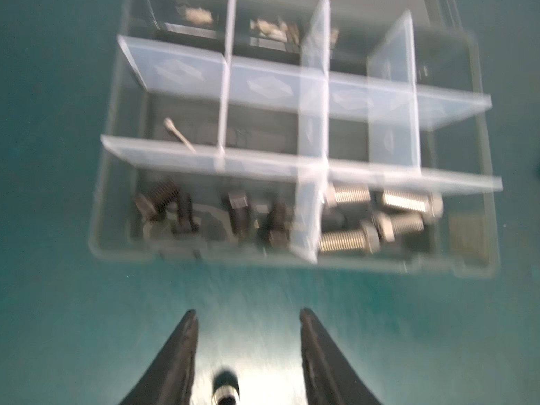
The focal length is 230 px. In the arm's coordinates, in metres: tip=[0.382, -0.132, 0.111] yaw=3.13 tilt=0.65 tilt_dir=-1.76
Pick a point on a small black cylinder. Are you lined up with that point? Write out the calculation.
Small black cylinder: pixel (226, 390)
Going straight down, the gripper lands at: (228, 282)
Offset right in the image ~ -0.002 m
Offset up in the image ~ -0.071 m
Image right, in the arm's axes = (cos(yaw), sin(yaw)) = (cos(3.13), sin(3.13)) = (-1.000, 0.012)
Image up, in the arm's axes = (-sin(yaw), cos(yaw)) = (-0.012, -1.000)
Move = offset right * image right + offset up * image up = -0.002 * (-1.000, 0.012) + (-0.071) * (-0.012, -1.000) = (0.003, 0.071) m
Target = tip + move = (0.382, -0.132) + (0.003, 0.071) = (0.385, -0.061) m
Distance to move = sqrt(0.003**2 + 0.071**2) = 0.071 m
Lined up (within 0.02 m)? 0.071 >= 0.02, so no
